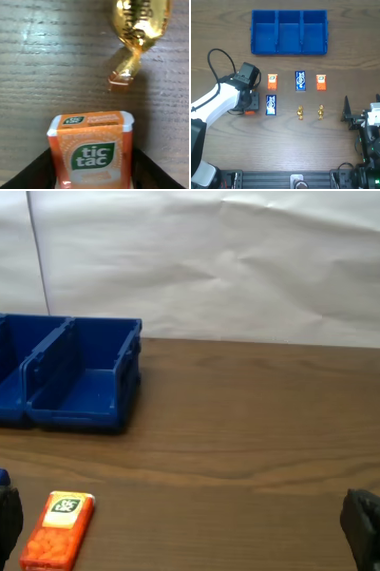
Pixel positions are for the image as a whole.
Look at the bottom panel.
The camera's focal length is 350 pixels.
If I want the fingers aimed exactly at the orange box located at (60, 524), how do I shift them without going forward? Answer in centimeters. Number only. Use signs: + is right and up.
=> -9.7, -14.5
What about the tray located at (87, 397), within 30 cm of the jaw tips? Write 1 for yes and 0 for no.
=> 0
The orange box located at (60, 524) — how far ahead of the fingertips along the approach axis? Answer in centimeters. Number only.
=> 10.6
